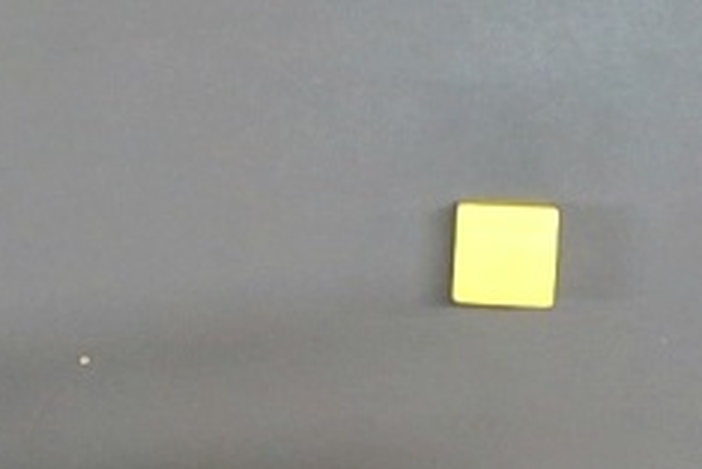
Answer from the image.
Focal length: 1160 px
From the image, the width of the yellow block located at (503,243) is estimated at 5.0 cm.
